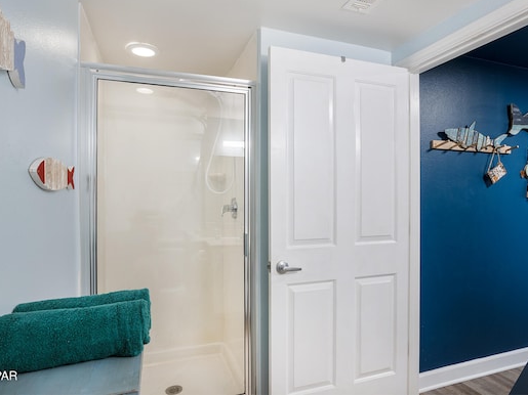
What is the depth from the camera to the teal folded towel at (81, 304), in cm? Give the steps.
Edges: (13, 309), (149, 341)
Actual span parallel to the image plane ≈ 40.2 cm
Span in pixels = √((149 - 13)² + (341 - 309)²) = 140 px
Focal length ≈ 340 px
Depth = focal length × actual span / span in pixels = 340 × 40.2 / 140 = 97.6 cm
